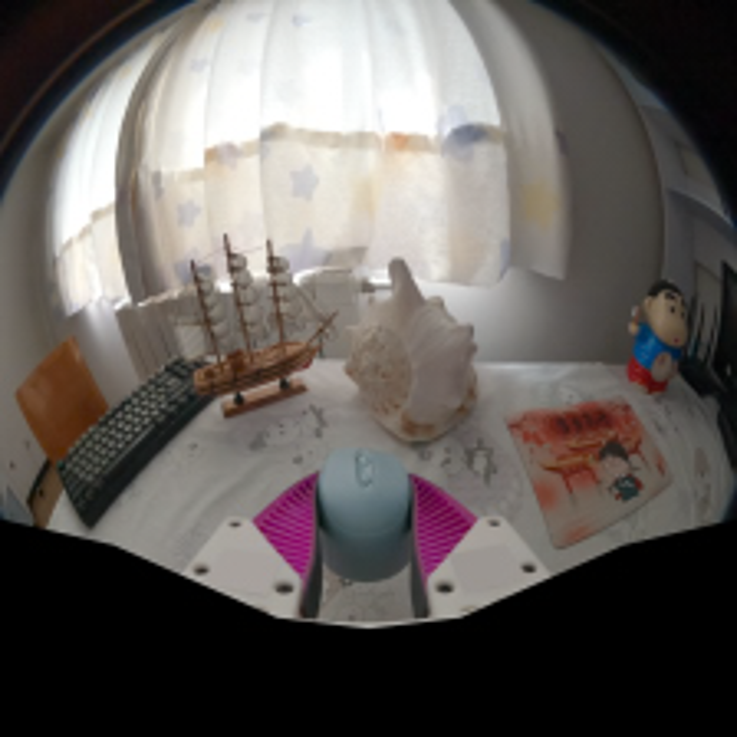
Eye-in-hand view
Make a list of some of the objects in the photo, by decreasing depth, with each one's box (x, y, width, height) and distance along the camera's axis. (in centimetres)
1. white radiator: [115, 270, 247, 112]; 66.2 cm
2. wooden model sailing ship: [191, 237, 145, 181]; 35.7 cm
3. large white seashell: [345, 260, 132, 181]; 31.1 cm

